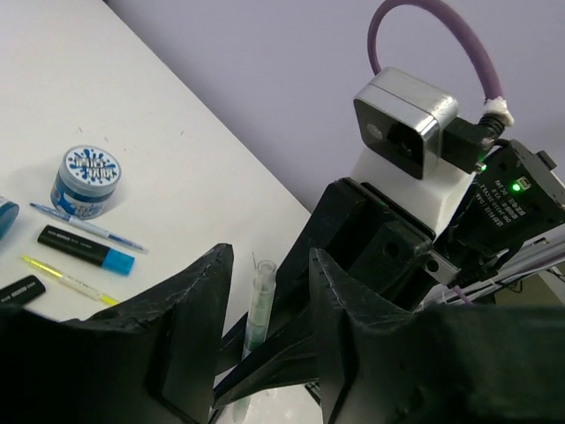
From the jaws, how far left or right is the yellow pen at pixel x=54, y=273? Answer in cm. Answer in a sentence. In the left-right direction, the yellow pen at pixel x=54, y=273 is displaced from the claw by 24.5 centimeters to the left.
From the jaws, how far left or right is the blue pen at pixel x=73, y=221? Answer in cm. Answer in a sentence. In the left-right direction, the blue pen at pixel x=73, y=221 is displaced from the claw by 25.0 centimeters to the left.
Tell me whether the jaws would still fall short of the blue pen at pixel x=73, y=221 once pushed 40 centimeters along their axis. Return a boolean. false
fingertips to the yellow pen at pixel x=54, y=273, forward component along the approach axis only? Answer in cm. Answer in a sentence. Measured along the approach axis, the fingertips are short of the yellow pen at pixel x=54, y=273 by 10.6 centimeters.
